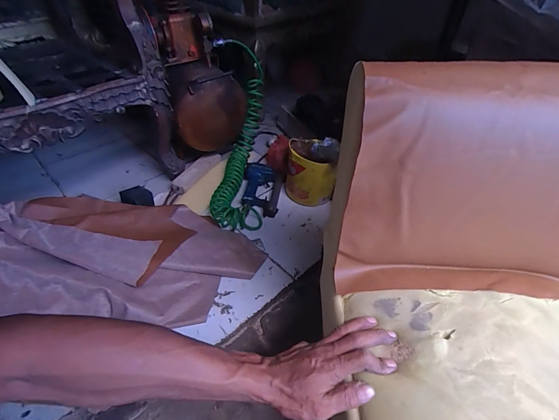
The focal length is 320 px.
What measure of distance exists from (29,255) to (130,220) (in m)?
0.22

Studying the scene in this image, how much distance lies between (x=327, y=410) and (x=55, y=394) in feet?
0.86

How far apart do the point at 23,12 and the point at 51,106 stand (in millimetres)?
561

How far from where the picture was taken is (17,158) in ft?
3.31

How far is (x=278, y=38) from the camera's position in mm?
1205

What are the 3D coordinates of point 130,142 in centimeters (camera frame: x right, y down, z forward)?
(-53.0, -24.1, 115.4)

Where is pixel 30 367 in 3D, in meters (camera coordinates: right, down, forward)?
(-0.196, 0.123, 0.255)

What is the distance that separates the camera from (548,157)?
0.39 metres

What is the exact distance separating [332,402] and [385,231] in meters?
0.22

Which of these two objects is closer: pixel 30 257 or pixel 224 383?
pixel 224 383

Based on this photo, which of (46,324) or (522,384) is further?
(522,384)

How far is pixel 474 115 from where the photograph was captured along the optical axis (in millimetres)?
374

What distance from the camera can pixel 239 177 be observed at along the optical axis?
39.67 inches

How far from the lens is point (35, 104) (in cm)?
64.1

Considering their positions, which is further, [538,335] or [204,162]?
[204,162]

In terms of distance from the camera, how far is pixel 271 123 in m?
1.35

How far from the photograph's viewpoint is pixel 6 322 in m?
0.27

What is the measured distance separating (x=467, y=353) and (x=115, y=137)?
1165mm

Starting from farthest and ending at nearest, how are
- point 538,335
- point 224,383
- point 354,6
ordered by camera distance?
point 354,6, point 538,335, point 224,383

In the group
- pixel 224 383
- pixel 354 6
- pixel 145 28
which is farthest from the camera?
pixel 354 6

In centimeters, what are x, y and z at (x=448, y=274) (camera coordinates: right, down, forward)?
(25.0, 9.5, 47.9)

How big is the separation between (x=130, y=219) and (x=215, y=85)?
1.376ft

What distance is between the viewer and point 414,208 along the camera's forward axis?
0.43 meters
